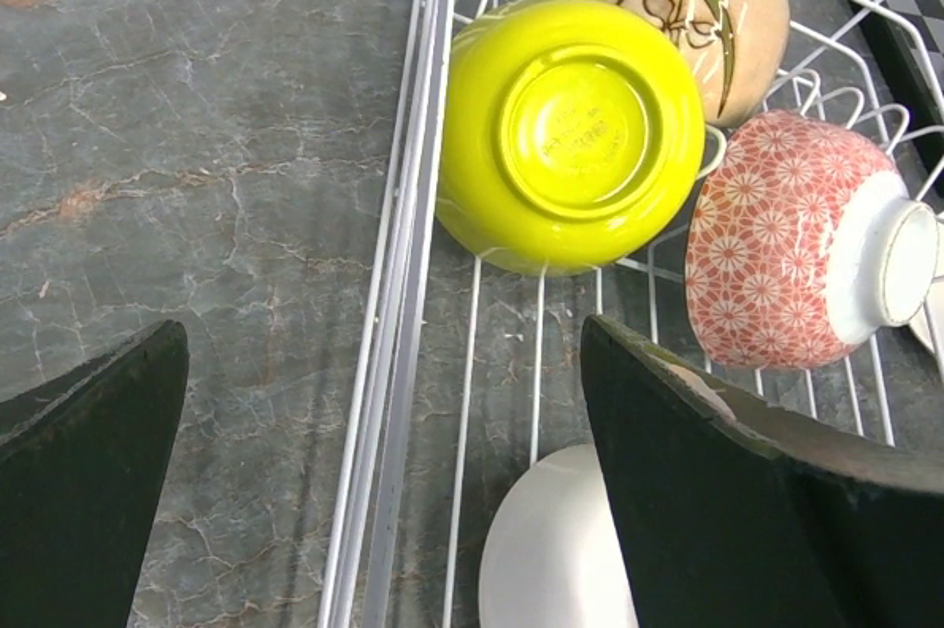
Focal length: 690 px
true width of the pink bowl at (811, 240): 92 millimeters.
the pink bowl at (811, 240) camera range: 249 millimeters.
